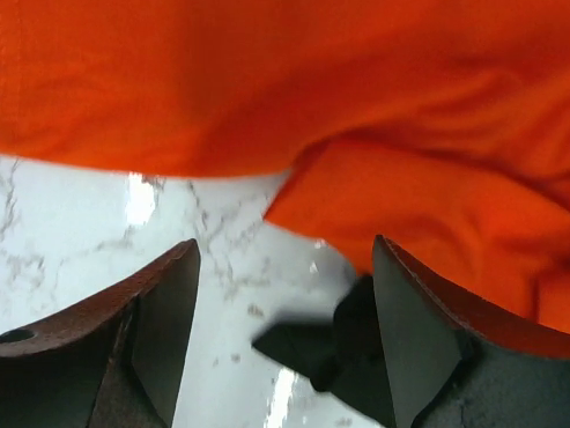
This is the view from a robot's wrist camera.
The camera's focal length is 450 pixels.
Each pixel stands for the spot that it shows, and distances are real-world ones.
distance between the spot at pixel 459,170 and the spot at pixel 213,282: 12.4 cm
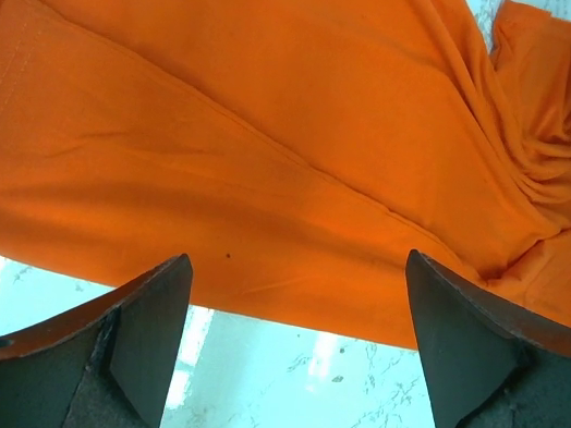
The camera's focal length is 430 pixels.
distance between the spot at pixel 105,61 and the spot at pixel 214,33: 6.5 cm
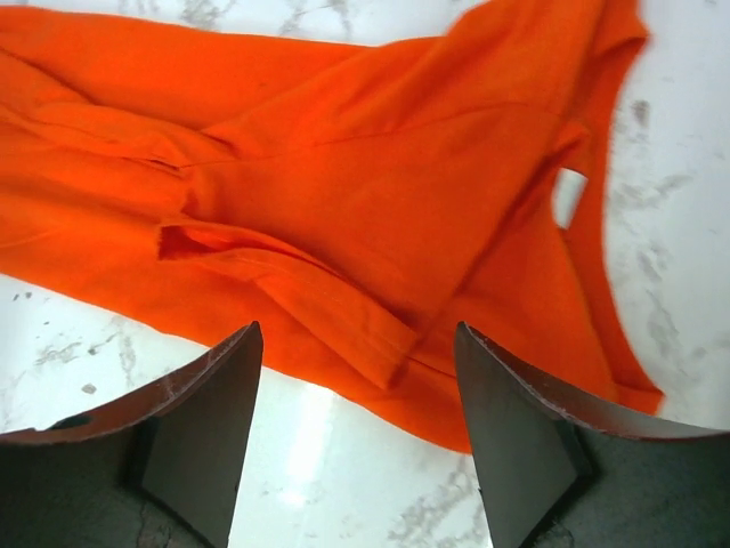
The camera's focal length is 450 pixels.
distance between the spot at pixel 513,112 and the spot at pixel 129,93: 25.5 cm
